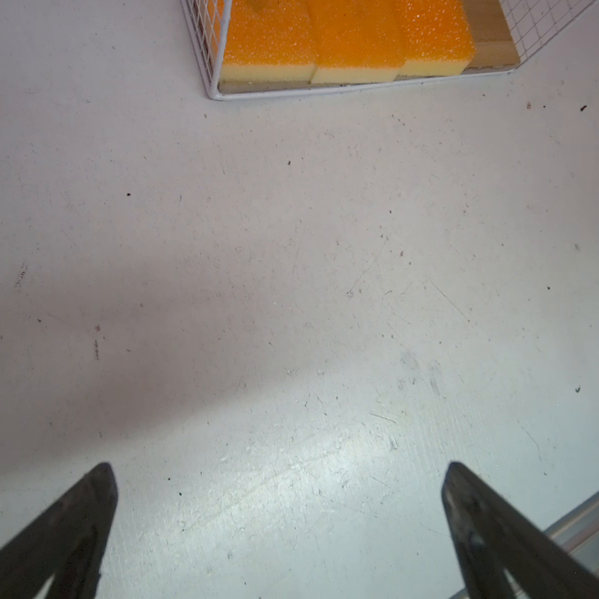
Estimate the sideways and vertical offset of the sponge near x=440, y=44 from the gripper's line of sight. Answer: right: 0.127 m; up: 0.132 m
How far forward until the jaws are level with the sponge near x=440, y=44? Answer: approx. 0.244 m
